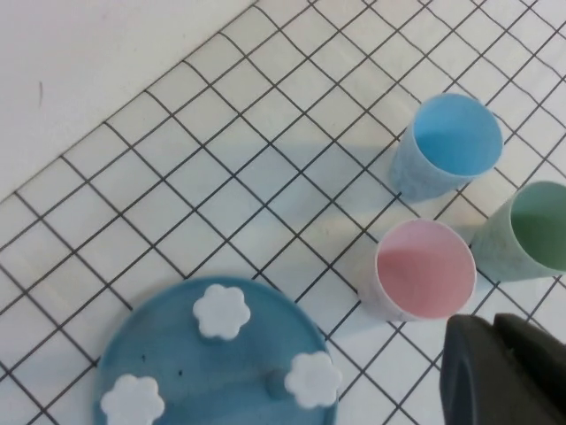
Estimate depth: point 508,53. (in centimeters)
I'd say 59.4 cm.
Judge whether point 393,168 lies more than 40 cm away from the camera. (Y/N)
Y
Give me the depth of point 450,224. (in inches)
I'd estimate 20.2 in.
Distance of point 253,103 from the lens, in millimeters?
Point 253,103 sits about 529 mm away.
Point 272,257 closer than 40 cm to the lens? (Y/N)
N
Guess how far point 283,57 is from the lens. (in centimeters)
Point 283,57 sits about 55.1 cm away.
